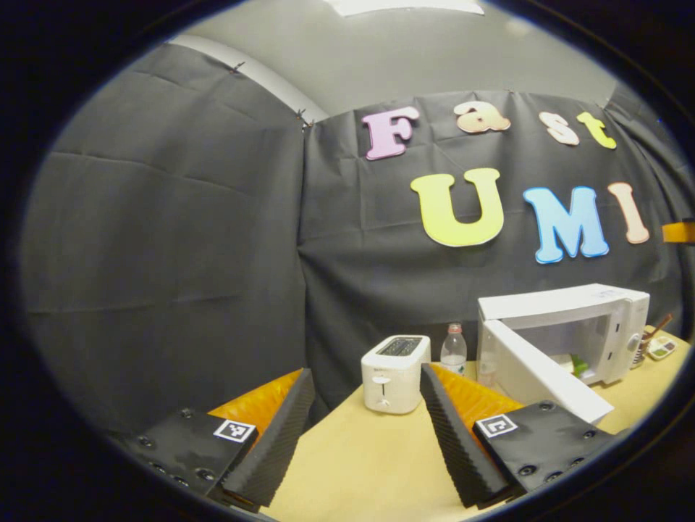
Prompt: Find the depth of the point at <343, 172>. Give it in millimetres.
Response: 1004 millimetres

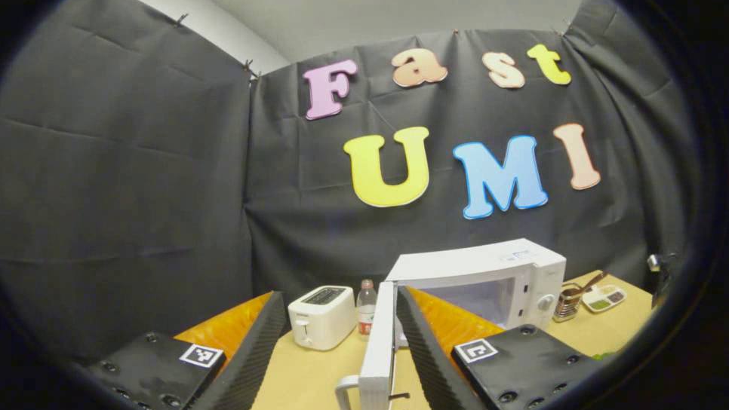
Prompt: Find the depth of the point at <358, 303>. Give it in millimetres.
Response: 673 millimetres

